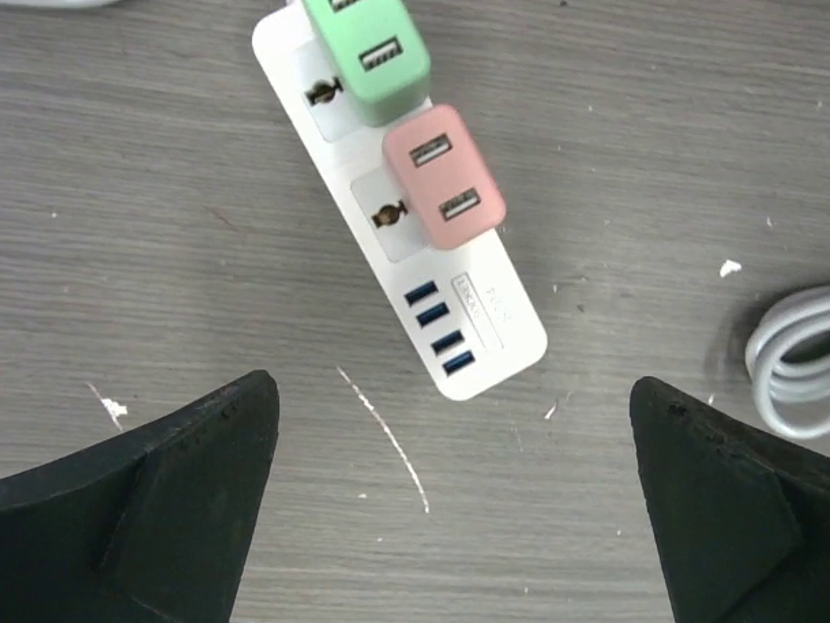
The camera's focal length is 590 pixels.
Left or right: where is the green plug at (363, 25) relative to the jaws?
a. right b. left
b
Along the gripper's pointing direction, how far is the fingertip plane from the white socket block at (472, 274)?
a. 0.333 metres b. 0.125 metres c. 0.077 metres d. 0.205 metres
c
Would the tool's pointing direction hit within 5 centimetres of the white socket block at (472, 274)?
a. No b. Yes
b
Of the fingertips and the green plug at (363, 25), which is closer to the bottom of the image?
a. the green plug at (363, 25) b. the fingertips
b
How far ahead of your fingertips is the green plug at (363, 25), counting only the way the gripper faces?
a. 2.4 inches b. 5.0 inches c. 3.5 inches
c
